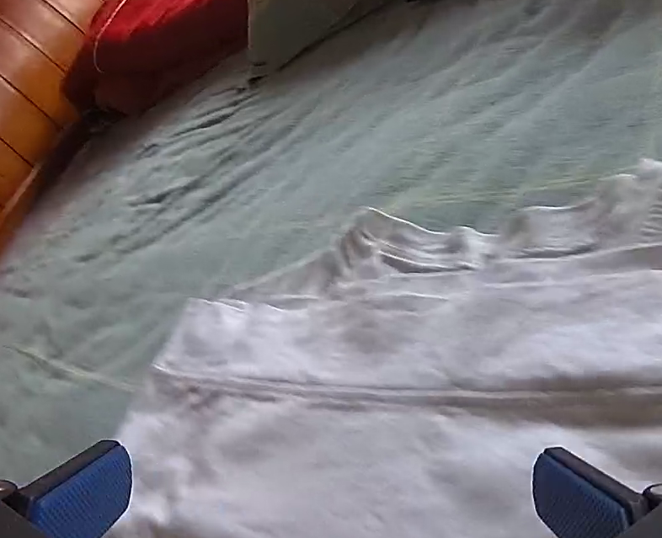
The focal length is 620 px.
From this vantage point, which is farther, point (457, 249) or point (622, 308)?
point (457, 249)

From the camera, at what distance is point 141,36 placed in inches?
39.74

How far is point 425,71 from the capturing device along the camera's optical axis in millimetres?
457

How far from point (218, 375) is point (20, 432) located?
0.26 m

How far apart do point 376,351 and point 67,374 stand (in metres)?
0.32

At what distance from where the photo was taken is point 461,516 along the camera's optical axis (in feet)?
0.65

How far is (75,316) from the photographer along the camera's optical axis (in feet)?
1.83

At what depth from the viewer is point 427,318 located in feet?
0.89

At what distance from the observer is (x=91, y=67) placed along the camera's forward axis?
112.6 cm

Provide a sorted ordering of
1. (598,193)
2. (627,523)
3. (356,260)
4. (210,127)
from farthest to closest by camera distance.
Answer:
(210,127) > (356,260) > (598,193) > (627,523)

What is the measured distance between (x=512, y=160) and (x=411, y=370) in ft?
0.44

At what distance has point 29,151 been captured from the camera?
1329mm

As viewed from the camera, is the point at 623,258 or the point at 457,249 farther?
the point at 457,249

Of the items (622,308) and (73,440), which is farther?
(73,440)

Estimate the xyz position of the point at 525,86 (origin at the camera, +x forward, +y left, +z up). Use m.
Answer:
(0.360, -0.118, 0.112)

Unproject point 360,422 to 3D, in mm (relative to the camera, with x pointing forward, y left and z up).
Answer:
(256, -12, -63)

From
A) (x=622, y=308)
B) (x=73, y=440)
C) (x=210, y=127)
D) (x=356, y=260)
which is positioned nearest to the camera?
(x=622, y=308)

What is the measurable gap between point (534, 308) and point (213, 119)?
54.2 cm

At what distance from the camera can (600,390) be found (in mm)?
195

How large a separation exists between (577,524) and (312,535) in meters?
0.14

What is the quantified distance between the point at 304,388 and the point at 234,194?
0.872 ft

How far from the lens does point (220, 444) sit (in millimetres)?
297

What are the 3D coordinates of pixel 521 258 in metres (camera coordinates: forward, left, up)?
(0.256, -0.080, 0.005)
